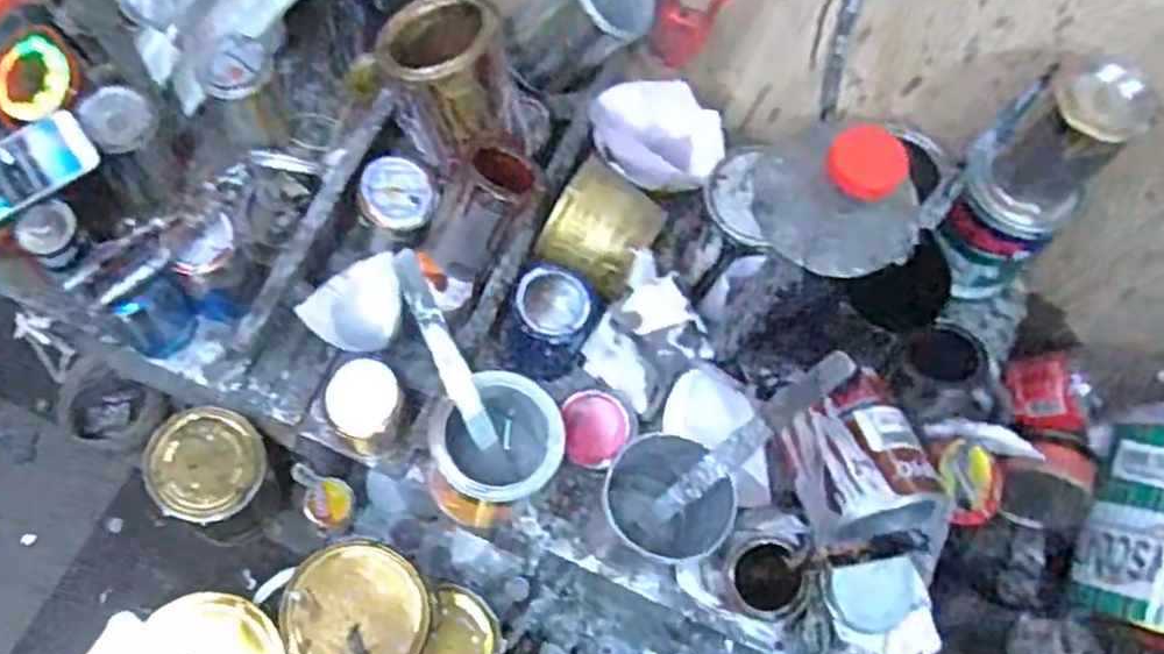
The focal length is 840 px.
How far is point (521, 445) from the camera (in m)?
0.690
